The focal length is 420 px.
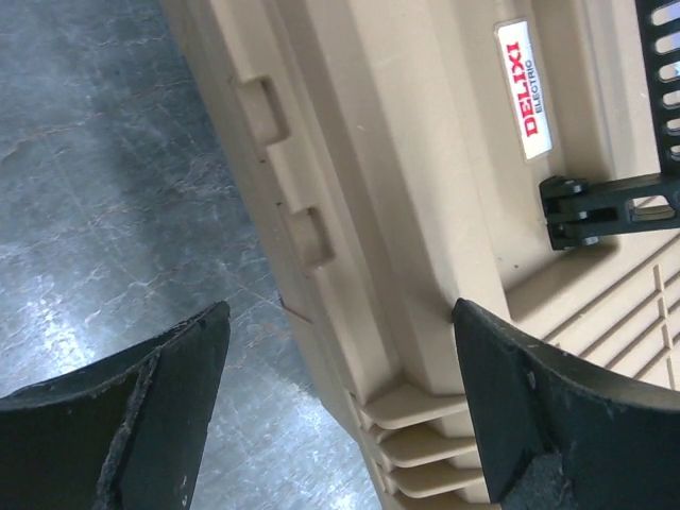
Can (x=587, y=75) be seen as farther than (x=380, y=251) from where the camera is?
Yes

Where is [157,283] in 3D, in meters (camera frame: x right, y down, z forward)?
(-0.139, 0.020, 0.305)

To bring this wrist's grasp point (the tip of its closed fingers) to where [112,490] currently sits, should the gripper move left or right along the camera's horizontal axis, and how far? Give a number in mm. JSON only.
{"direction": "left", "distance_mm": 41}

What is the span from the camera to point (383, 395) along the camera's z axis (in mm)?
171

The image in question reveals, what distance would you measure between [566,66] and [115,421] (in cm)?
21.2

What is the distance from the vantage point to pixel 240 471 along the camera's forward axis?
34.3cm

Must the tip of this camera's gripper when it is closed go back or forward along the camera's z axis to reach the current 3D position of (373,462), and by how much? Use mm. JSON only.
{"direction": "forward", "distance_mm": 44}

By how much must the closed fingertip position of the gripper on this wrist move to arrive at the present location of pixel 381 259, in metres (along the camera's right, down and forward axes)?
(0.015, -0.018, 0.003)

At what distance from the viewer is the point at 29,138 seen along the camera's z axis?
263 millimetres

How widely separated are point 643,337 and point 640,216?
76mm

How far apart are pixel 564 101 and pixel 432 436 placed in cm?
16.1

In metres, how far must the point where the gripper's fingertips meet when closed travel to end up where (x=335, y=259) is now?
0.021

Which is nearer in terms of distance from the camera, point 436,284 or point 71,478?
point 71,478

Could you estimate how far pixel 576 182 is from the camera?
0.615 feet

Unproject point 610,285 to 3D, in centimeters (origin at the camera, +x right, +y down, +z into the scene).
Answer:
(12.7, 1.4, 19.9)

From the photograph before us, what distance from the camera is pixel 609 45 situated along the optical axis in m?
0.180

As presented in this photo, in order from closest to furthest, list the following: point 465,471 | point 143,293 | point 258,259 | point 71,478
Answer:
1. point 71,478
2. point 465,471
3. point 143,293
4. point 258,259

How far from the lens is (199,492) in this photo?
1.076 ft

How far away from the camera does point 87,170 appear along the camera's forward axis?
0.279m

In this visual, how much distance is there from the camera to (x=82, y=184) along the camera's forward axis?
0.278 meters

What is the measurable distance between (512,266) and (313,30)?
132 millimetres

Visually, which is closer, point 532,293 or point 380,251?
point 380,251

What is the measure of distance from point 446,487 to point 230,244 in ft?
0.758

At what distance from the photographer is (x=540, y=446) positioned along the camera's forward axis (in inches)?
3.30

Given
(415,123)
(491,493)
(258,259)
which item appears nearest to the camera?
(491,493)

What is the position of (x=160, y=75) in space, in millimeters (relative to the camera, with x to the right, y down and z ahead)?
(-133, -129, 296)

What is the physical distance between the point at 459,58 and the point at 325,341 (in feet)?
0.429
